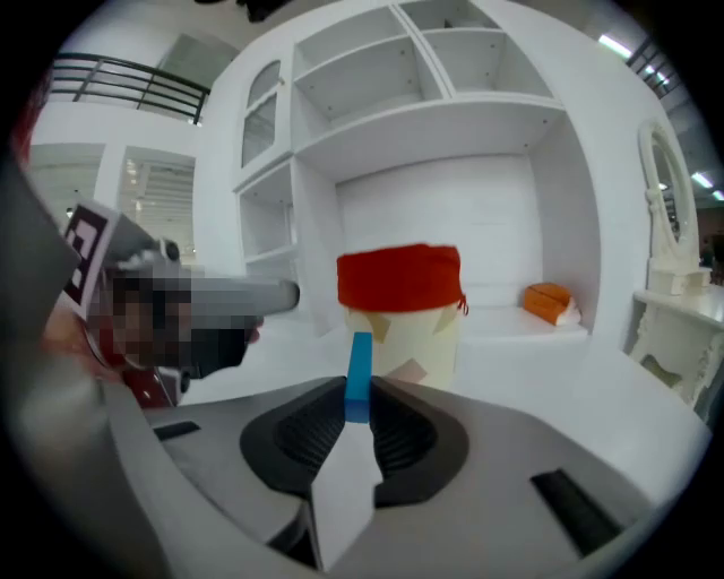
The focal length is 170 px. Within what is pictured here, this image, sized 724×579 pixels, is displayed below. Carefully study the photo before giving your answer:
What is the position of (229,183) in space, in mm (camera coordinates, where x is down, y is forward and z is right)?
(-685, 852, -874)

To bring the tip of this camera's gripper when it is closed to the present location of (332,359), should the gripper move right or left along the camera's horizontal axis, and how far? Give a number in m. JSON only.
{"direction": "left", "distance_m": 0.057}

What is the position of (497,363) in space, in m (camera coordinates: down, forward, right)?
(0.128, 0.231, 0.228)

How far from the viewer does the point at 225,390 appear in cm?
24.8

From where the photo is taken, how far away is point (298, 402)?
69 millimetres

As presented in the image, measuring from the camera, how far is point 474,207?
435 mm

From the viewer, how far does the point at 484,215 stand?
429mm

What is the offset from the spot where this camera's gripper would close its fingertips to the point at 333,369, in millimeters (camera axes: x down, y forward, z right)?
(106, 205, -49)

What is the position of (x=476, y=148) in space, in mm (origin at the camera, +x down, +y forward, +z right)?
(-408, 361, 336)

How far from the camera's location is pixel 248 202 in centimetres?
50.0

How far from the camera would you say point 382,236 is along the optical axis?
55.5cm

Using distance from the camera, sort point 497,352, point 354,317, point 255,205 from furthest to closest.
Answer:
point 255,205
point 497,352
point 354,317

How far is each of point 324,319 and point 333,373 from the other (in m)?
0.19

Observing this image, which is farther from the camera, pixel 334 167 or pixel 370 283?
pixel 334 167

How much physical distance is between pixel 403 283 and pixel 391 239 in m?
0.41

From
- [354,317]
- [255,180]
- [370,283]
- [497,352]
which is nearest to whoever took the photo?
[370,283]

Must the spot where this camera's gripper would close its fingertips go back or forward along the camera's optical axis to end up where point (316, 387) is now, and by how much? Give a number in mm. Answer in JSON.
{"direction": "back", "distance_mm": 19}

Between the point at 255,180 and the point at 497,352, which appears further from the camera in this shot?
the point at 255,180

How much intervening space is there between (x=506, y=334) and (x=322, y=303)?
1.497 ft

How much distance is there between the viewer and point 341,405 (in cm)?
9.4

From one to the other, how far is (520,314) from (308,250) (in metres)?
0.61

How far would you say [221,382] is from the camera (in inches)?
10.55

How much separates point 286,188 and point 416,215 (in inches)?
17.40

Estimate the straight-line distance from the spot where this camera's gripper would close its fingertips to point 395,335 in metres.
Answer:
0.09

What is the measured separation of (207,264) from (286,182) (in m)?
1.20

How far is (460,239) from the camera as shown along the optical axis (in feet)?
1.54

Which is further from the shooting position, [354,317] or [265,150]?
[265,150]
